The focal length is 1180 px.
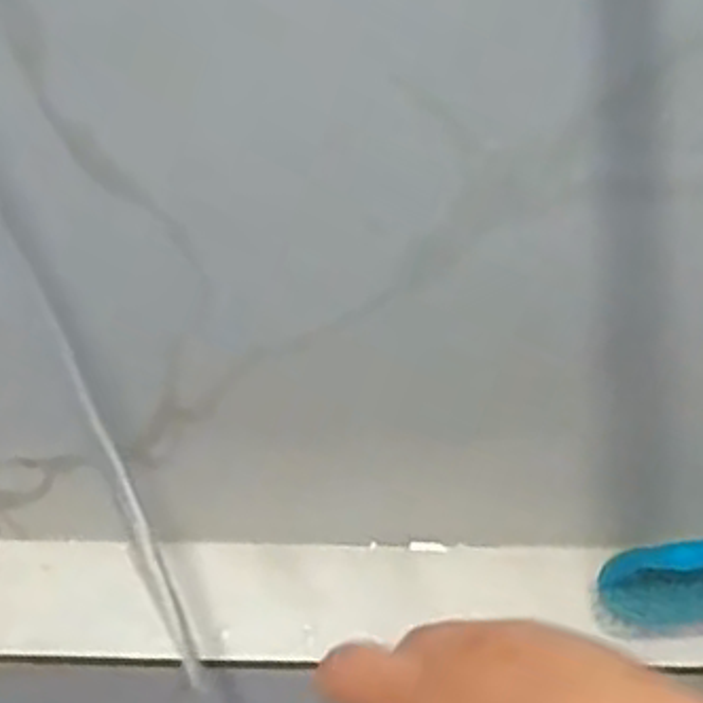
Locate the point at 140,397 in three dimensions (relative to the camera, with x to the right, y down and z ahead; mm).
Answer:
(-108, 25, 638)

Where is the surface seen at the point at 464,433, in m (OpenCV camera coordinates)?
(0.066, 0.048, 0.689)

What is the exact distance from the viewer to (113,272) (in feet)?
1.979

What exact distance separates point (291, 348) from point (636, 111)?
21.3cm

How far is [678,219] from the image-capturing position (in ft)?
1.761

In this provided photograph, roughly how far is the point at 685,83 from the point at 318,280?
0.200m

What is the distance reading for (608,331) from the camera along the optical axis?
0.578 meters

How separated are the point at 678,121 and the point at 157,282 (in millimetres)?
260

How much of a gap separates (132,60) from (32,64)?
40 millimetres

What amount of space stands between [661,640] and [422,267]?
0.796 feet

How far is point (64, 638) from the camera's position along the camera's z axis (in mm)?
684

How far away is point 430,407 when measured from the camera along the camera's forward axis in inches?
26.68

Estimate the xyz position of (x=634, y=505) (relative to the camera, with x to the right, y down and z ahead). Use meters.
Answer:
(0.158, 0.085, 0.644)

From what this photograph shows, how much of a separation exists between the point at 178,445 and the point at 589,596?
238 mm

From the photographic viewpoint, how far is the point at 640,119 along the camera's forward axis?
509 millimetres

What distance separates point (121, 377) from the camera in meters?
0.634

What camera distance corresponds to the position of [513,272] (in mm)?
556

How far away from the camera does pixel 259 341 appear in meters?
0.618
